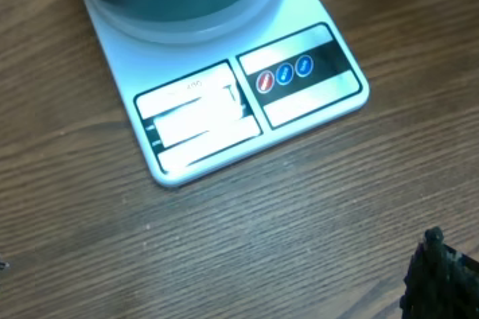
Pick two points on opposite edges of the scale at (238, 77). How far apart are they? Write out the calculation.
Real size ≈ 15.0 cm
Edges: (120, 92), (323, 8)
Size in the image = √((323 - 120)² + (92 - 8)²) = 220 px
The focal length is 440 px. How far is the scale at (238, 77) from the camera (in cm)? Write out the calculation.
Distance from the camera = focal length × real size / size in the image = 440 × 15.0 / 220 = 30.0 cm
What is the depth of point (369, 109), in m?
0.296
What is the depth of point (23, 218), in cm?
27.5
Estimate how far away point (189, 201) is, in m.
0.276
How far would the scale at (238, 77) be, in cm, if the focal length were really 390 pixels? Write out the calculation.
Distance from the camera = focal length × real size / size in the image = 390 × 15.0 / 220 = 26.6 cm
